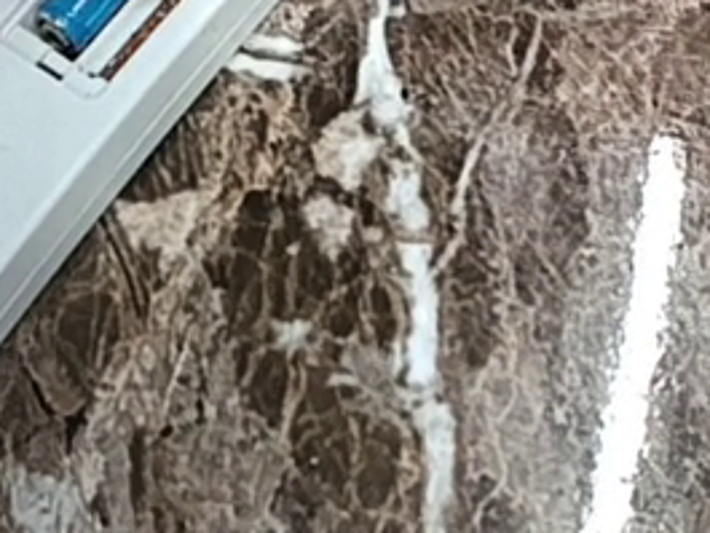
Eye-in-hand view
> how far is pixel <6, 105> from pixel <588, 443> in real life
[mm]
110
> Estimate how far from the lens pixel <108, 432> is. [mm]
146
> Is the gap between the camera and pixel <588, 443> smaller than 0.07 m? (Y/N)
N
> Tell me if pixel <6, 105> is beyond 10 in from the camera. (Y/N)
N
